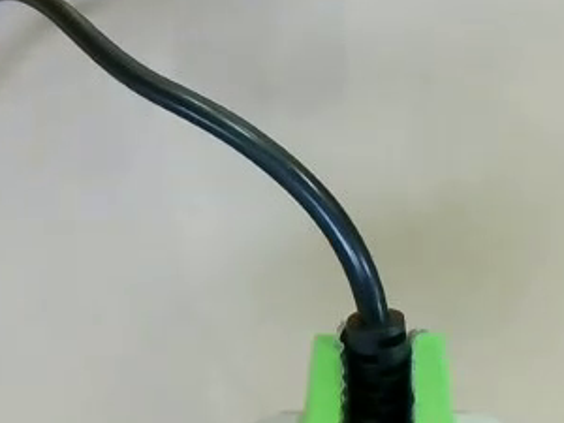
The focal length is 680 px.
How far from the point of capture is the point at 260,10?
28.2 centimetres

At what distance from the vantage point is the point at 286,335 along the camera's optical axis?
30.2cm

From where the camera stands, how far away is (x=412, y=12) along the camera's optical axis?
27.8 centimetres

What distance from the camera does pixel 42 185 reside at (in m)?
0.299

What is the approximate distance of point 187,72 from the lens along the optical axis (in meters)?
0.288

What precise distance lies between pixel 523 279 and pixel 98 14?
223 millimetres

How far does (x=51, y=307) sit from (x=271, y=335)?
0.342 feet

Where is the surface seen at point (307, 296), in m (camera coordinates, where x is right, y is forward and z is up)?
(0.011, 0.298, -0.037)

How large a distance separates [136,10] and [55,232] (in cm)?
10.6

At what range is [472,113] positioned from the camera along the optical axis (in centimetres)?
28.2

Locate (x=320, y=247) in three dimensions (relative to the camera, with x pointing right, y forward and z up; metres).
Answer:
(0.017, 0.295, -0.015)

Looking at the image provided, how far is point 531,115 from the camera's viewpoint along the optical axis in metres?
0.281

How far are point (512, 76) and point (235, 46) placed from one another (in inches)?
4.72

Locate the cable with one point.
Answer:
(183, 109)

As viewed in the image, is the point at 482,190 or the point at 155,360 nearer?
the point at 482,190

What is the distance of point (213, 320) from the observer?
30.3 cm
